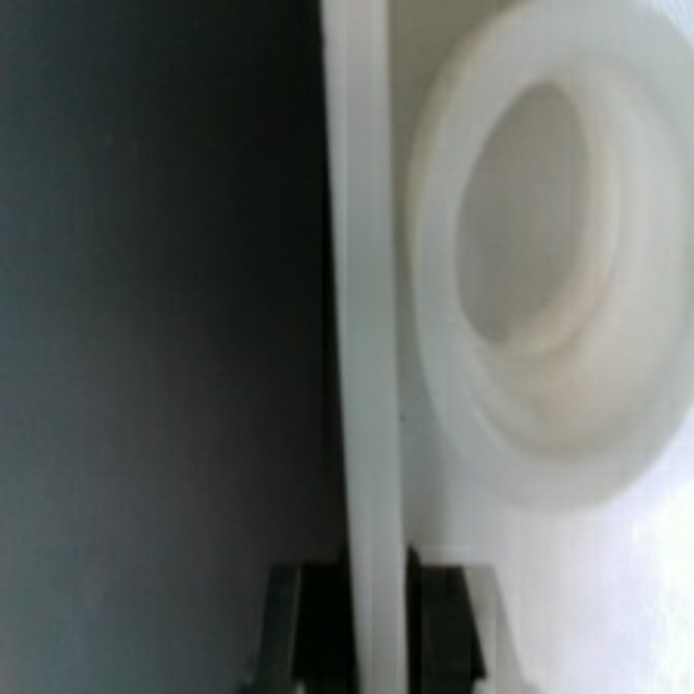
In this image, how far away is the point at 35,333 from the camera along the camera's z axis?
109mm

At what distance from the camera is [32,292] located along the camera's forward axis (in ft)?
0.35

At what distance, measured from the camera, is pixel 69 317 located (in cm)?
10.8

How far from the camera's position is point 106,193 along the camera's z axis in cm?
10.4

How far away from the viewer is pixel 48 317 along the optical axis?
0.356 ft
